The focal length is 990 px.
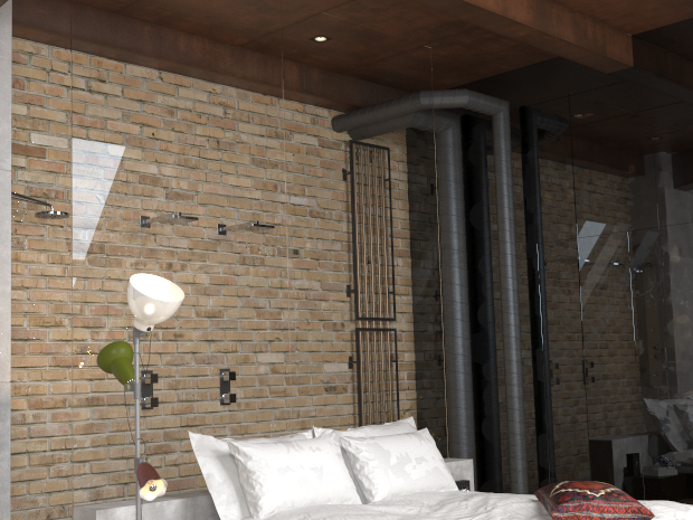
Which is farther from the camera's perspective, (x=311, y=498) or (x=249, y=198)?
(x=249, y=198)

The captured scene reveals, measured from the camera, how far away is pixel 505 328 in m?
7.22

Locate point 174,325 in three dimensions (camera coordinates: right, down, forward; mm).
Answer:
(-907, 349, 5247)

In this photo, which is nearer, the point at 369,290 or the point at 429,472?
the point at 429,472

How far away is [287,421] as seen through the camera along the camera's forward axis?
573 cm

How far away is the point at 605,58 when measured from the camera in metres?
6.69

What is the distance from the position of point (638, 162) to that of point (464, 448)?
2.46 m

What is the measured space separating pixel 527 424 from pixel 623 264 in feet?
4.62

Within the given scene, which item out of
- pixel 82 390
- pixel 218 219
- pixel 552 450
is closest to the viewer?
pixel 82 390

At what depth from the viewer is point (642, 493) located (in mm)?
6653

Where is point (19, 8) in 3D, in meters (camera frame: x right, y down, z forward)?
(-1.88, -1.45, 5.74)

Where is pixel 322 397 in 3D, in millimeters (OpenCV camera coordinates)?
(-144, 825, 5941)

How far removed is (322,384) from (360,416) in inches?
14.9

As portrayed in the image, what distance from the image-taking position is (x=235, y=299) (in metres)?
5.55

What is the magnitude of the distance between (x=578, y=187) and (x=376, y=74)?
173 cm

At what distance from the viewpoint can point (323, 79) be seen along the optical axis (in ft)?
20.4

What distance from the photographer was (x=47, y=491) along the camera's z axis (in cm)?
576

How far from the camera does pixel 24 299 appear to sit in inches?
228

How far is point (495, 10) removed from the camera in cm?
577

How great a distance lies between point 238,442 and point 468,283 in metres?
3.34

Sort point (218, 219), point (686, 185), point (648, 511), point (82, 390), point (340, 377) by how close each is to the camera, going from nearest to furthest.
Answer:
point (648, 511)
point (82, 390)
point (218, 219)
point (340, 377)
point (686, 185)

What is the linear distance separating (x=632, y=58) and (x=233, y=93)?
293 cm

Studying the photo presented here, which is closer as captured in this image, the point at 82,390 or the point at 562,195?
the point at 82,390
